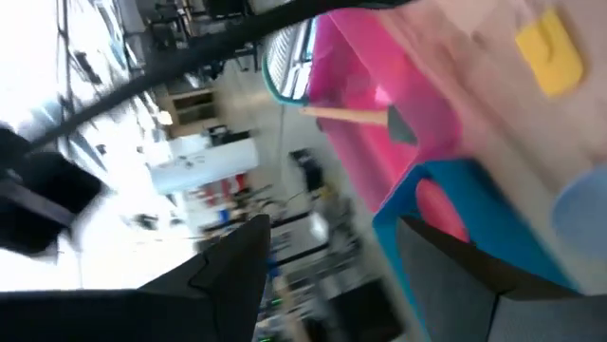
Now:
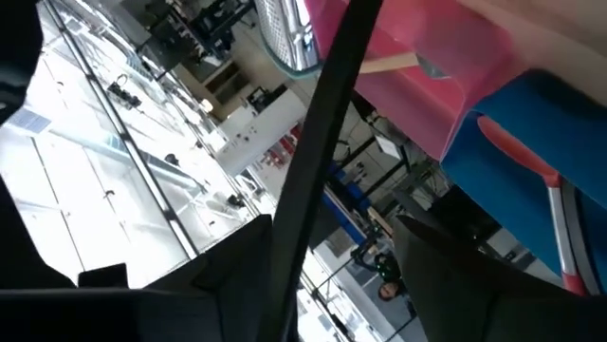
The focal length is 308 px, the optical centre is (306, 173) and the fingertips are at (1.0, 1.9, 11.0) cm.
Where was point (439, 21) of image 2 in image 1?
[416, 93]
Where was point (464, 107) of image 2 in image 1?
[411, 164]
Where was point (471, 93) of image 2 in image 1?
[422, 152]
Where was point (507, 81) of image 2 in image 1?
[449, 159]
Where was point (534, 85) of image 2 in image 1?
[467, 167]
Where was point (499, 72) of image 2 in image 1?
[445, 148]
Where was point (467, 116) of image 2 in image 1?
[412, 171]
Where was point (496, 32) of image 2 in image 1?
[453, 117]
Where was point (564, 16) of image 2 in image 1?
[500, 119]
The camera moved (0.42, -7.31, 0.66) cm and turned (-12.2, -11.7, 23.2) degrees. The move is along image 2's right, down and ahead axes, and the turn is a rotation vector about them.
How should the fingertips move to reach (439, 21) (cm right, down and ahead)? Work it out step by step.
Same point in image 1: (416, 93)
Lens distortion: small
Without the rotation = (416, 93) rotated by (12.2, 11.7, -23.2) degrees = (443, -53)
Disparity in y = -53 - 21 = -74 px
Pixels from centre = -53 - 173 = -226 px
Depth = (focal length * move down - pixels from centre * move ahead) / disparity = (308 * (-7.31) - (-226) * 0.66) / (-74) = (-2251.48 - (-149.16)) / (-74) = -2102.32 / (-74) = 28.4 cm
Right of the camera ~ 12.4 cm
Down from the camera ~ -14.2 cm
From the fingertips = (right, down, depth) - fingertips = (12.4, -14.2, 28.4) - (1.0, 1.9, 11.0) = (11.4, -16.1, 17.4) cm
Between the fingers? no
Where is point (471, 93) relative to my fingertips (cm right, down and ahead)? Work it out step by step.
Same point in image 1: (422, 152)
Lens distortion: small
Without the rotation = (422, 152) rotated by (12.2, 11.7, -23.2) degrees = (473, 13)
Disparity in y = 13 - 93 = -80 px
Pixels from centre = 13 - 173 = -160 px
Depth = (focal length * move down - pixels from centre * move ahead) / disparity = (308 * (-7.31) - (-160) * 0.66) / (-80) = (-2251.48 - (-105.6)) / (-80) = -2145.88 / (-80) = 26.8 cm
Right of the camera = (x - centre x) * depth / focal length = (471 - 306) * 26.8 / 308 = 14.4 cm
Down from the camera = (y - centre y) * depth / focal length = (93 - 173) * 26.8 / 308 = -7.0 cm
From the fingertips = (right, down, depth) - fingertips = (14.4, -7.0, 26.8) - (1.0, 1.9, 11.0) = (13.4, -8.9, 15.8) cm
Between the fingers? no
